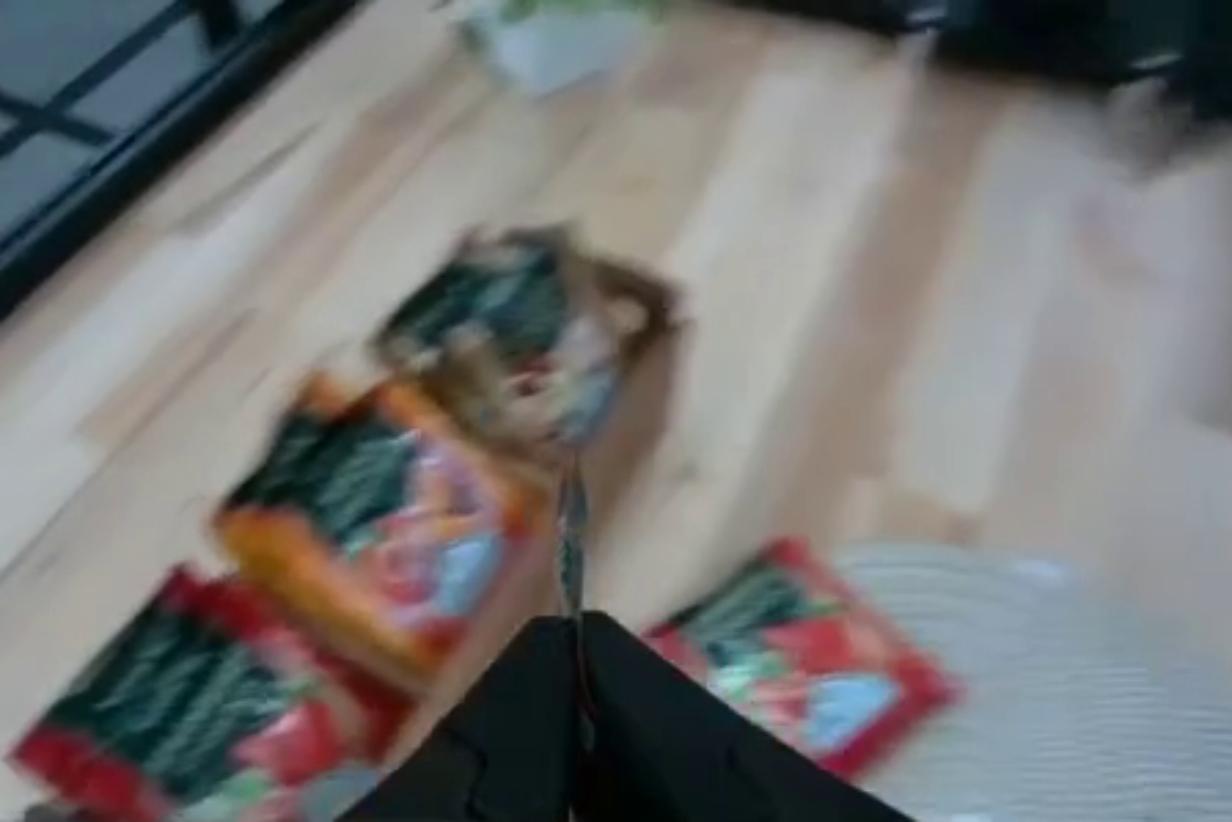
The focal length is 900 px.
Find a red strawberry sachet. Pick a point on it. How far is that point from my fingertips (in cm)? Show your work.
Where the fingertips would meet: at (575, 659), depth ≈ 11.0 cm
Red strawberry sachet: at (790, 647), depth ≈ 27.8 cm
Ahead = object depth − fingertip depth = 27.8 − 11.0 = 16.8 cm
Right of the fingertips ≈ 8.3 cm
Down from the fingertips ≈ 2.6 cm
Straight-line distance = √(ahead² + right² + down²) = √(16.8² + 8.3² + 2.6²) = 18.9 cm
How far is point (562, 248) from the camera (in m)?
0.281
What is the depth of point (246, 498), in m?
0.250
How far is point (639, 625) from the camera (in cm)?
29.9
